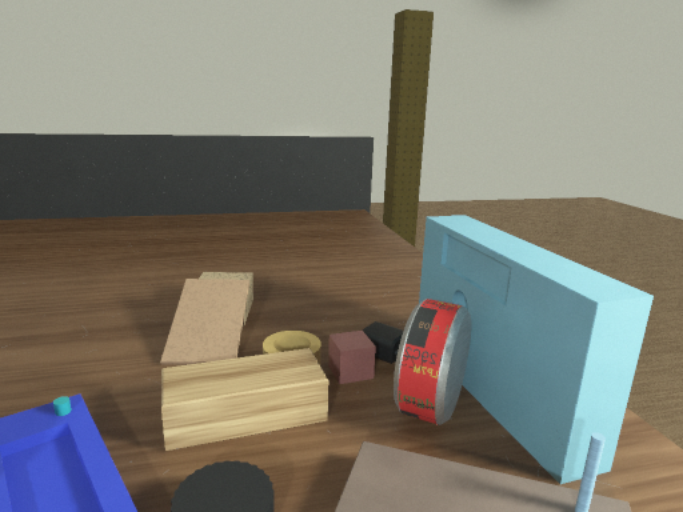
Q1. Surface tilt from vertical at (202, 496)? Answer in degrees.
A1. 90

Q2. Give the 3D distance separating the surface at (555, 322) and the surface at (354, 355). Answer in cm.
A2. 16

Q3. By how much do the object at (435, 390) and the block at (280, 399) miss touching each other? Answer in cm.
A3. 4

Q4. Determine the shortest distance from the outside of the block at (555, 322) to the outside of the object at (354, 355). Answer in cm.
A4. 7

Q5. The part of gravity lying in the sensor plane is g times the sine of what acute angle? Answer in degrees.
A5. 72

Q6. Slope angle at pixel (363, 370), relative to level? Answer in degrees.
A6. 90

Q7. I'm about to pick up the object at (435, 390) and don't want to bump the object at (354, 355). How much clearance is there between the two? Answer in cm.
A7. 4

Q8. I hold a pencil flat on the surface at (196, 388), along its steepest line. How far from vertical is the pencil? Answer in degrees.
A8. 90

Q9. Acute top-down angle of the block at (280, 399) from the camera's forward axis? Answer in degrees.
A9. 71

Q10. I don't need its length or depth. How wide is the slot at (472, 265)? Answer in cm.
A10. 3

